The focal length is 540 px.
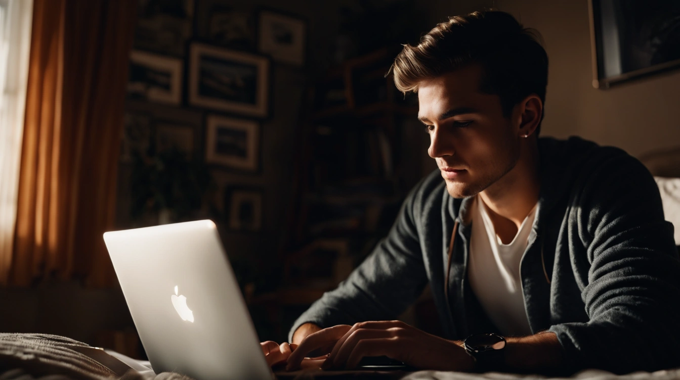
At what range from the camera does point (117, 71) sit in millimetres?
2777

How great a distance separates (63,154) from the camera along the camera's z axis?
2561mm

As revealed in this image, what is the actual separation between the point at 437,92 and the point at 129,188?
7.26ft

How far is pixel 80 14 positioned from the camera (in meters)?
2.69

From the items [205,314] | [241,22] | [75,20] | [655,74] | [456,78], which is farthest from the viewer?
[241,22]

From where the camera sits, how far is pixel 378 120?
3213 millimetres

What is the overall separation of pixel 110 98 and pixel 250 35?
1080 mm

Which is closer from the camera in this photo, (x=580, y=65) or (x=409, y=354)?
(x=409, y=354)

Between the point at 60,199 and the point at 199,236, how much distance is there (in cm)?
220

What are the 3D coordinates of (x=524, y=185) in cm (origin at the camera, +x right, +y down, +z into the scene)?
(46, -1, 135)

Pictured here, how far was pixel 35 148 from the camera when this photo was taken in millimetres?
2486

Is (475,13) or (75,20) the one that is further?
(75,20)

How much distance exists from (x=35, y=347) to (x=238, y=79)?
2809 mm

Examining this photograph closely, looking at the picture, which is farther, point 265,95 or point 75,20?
point 265,95

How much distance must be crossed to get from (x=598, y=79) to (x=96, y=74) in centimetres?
238

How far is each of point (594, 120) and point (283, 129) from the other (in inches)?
76.9

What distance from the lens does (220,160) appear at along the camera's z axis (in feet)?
10.7

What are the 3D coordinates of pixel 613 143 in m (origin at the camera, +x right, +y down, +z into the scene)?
(1.15, -0.20, 2.27)

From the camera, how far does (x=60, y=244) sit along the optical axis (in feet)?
8.26

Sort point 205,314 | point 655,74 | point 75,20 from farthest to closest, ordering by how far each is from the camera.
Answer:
1. point 75,20
2. point 655,74
3. point 205,314

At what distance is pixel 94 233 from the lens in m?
2.63

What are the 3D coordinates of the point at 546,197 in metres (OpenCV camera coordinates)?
(0.48, 0.02, 1.24)

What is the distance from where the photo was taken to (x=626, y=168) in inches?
45.0
